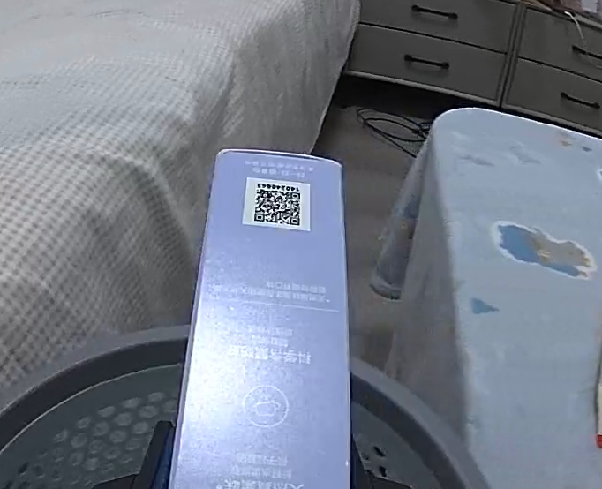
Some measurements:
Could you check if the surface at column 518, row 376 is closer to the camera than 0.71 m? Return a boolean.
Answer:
True
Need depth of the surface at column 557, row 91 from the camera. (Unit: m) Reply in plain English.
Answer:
Close to 1.44 m.
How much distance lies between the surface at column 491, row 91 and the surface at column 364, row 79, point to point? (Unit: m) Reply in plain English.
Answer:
Close to 0.39 m.
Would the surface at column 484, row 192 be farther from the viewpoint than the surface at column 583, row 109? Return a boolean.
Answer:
False
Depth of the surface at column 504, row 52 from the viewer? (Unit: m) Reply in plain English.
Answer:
The depth is 1.42 m.
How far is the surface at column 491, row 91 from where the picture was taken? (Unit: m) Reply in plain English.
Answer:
About 1.49 m.
